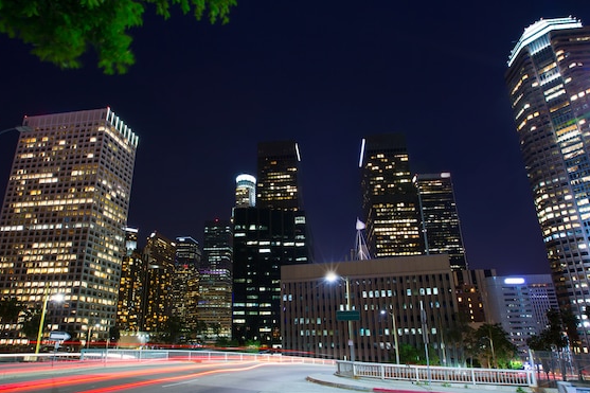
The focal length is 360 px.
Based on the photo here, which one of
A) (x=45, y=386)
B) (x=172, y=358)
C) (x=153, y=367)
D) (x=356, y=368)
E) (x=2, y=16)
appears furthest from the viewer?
(x=172, y=358)

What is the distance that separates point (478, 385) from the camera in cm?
1986

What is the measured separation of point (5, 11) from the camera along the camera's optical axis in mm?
4547

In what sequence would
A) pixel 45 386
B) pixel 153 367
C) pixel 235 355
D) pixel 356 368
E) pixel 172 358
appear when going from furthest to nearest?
1. pixel 235 355
2. pixel 172 358
3. pixel 153 367
4. pixel 356 368
5. pixel 45 386

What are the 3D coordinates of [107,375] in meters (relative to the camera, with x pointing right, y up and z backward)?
(-11.23, -10.74, -21.63)

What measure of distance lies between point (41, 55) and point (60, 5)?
72cm

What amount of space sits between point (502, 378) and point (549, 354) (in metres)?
3.14

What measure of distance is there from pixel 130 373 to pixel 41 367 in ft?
25.0

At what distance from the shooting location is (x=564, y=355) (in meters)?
21.7

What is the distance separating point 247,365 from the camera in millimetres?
38369

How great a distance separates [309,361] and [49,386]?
47073mm

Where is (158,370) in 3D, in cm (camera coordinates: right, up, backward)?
(-1010, -1287, -2667)

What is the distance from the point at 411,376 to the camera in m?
22.2

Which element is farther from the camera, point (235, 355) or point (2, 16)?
point (235, 355)

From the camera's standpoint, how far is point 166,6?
215 inches

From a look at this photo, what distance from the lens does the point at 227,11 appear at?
5785 mm

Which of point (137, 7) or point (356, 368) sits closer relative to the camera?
point (137, 7)

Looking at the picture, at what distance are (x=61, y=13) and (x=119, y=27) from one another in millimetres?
639

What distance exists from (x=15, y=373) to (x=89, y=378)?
4.31m

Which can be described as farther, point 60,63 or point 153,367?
point 153,367

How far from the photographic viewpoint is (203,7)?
5.52 meters

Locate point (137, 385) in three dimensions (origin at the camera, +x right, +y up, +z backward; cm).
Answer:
(-747, -894, -1707)

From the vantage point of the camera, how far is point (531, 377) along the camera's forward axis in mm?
19075
